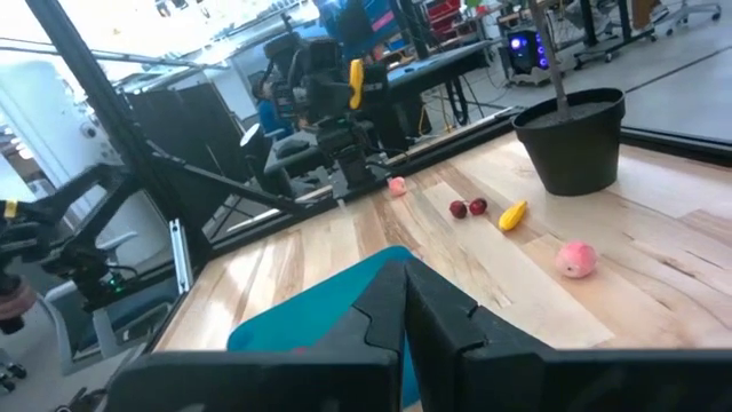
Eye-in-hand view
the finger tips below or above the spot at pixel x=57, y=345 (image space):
above
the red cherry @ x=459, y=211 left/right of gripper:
right
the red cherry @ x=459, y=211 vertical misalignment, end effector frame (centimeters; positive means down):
12.7
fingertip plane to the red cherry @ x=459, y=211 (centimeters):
37.6
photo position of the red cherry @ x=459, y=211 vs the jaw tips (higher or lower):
higher
